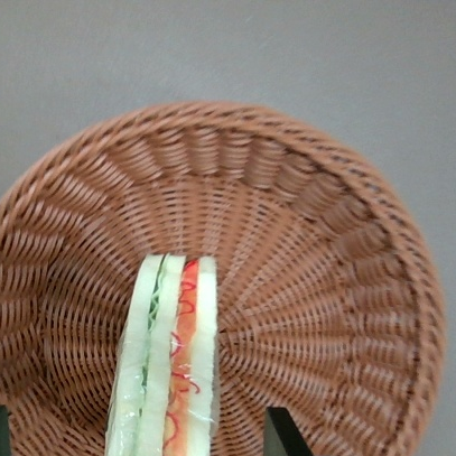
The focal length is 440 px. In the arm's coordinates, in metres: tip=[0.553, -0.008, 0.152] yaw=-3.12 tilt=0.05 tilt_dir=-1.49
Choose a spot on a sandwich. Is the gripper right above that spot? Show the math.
Sandwich: pixel (163, 385)
Going straight down, the gripper lands at: (149, 358)
Offset right in the picture ≈ 0.008 m
Offset up in the picture ≈ -0.012 m
Picture right, in the arm's axes = (cos(yaw), sin(yaw)) = (cos(-3.12), sin(-3.12)) = (-1.000, -0.022)
Picture up, in the arm's axes = (-sin(yaw), cos(yaw)) = (0.022, -1.000)
Move = offset right × picture right + offset up × picture up = 0.008 × (-1.000, -0.022) + (-0.012) × (0.022, -1.000) = (-0.008, 0.012) m
Target = tip + move = (0.553, -0.008) + (-0.008, 0.012) = (0.545, 0.004) m
Distance to move = √((-0.008)² + 0.012²) = 0.014 m
Lined up (within 0.02 m)? 0.014 < 0.02, so yes
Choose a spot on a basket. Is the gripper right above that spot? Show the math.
Basket: pixel (316, 270)
Going straight down, the gripper lands at: (149, 358)
Offset right in the picture ≈ 0.110 m
Offset up in the picture ≈ 0.039 m
Picture right, in the arm's axes = (cos(yaw), sin(yaw)) = (cos(-3.12), sin(-3.12)) = (-1.000, -0.022)
Picture up, in the arm's axes = (-sin(yaw), cos(yaw)) = (0.022, -1.000)
Move = offset right × picture right + offset up × picture up = 0.110 × (-1.000, -0.022) + 0.039 × (0.022, -1.000) = (-0.109, -0.041) m
Target = tip + move = (0.553, -0.008) + (-0.109, -0.041) = (0.444, -0.049) m
Distance to move = √((-0.109)² + (-0.041)²) = 0.116 m
Lined up (within 0.02 m)? 0.116 ≥ 0.02, so no
